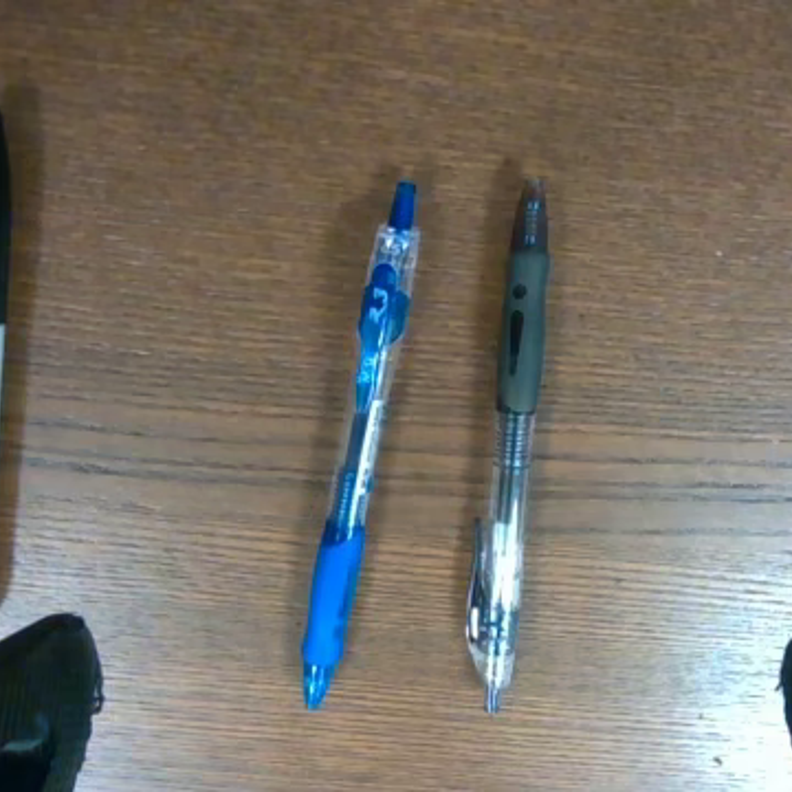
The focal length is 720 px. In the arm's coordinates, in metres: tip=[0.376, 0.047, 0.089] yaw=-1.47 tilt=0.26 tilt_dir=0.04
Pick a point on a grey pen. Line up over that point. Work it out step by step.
Grey pen: at (500, 531)
Going straight down, the gripper lands at: (441, 453)
Offset right in the picture: about 0.016 m
Offset up in the picture: about -0.020 m
Picture right, in the arm's axes = (cos(yaw), sin(yaw)) = (cos(-1.47), sin(-1.47)) = (0.101, -0.995)
Picture up, in the arm's axes = (-sin(yaw), cos(yaw)) = (0.995, 0.101)
Move = offset right * picture right + offset up * picture up = 0.016 * (0.101, -0.995) + (-0.020) * (0.995, 0.101) = (-0.018, -0.018) m
Goal = tip + move = (0.376, 0.047) + (-0.018, -0.018) = (0.358, 0.029) m
Distance to move = sqrt((-0.018)^2 + (-0.018)^2) = 0.025 m
Already lined up (within 0.02 m)? 0.025 >= 0.02, so no
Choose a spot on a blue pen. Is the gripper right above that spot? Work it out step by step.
Blue pen: at (397, 234)
Going straight down, the gripper lands at: (441, 453)
Offset right in the picture: about -0.011 m
Offset up in the picture: about 0.056 m
Picture right, in the arm's axes = (cos(yaw), sin(yaw)) = (cos(-1.47), sin(-1.47)) = (0.101, -0.995)
Picture up, in the arm's axes = (-sin(yaw), cos(yaw)) = (0.995, 0.101)
Move = offset right * picture right + offset up * picture up = -0.011 * (0.101, -0.995) + 0.056 * (0.995, 0.101) = (0.055, 0.017) m
Goal = tip + move = (0.376, 0.047) + (0.055, 0.017) = (0.431, 0.064) m
Distance to move = sqrt(0.055^2 + 0.017^2) = 0.058 m
Lined up (within 0.02 m)? 0.058 >= 0.02, so no
